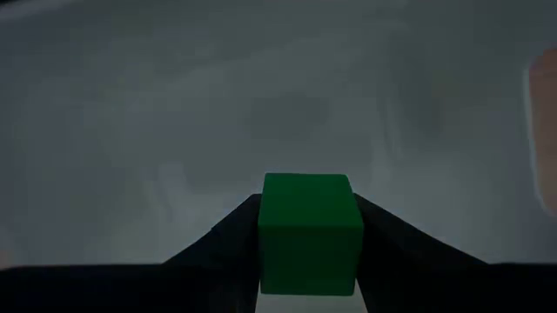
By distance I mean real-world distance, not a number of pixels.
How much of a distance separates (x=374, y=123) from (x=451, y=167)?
0.162 feet

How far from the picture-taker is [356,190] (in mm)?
147

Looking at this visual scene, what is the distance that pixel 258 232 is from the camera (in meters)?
0.082

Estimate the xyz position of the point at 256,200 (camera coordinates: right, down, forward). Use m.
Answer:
(-0.008, 0.014, 0.098)

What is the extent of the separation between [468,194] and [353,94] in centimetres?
8.4

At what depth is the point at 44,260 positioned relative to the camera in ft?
0.493

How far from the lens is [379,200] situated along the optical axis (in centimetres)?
14.8

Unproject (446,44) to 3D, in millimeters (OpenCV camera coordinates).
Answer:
(80, -55, 135)

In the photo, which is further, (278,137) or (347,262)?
(278,137)

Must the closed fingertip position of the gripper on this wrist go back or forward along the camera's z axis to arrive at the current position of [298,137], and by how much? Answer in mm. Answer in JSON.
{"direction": "forward", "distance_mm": 31}

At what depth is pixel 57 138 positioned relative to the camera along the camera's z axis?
13.8 cm

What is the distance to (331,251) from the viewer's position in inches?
3.18

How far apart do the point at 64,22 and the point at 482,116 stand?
0.677ft

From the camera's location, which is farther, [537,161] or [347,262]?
[537,161]

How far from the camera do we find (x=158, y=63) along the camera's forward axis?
132mm

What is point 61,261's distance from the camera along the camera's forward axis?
151 millimetres

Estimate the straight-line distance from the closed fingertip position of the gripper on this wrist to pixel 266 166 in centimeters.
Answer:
3.9

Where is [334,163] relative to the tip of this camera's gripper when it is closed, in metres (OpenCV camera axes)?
(0.018, -0.017, 0.034)

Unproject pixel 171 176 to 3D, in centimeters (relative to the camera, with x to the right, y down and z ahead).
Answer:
(-5.5, 0.8, 14.2)

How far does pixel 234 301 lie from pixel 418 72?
128 millimetres

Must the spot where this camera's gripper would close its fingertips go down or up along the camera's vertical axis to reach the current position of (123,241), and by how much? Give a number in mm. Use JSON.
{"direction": "down", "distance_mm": 25}

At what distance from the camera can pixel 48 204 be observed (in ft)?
0.474

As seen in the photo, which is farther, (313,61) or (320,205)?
(313,61)

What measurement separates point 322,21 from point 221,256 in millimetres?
115

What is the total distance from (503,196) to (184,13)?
188 millimetres
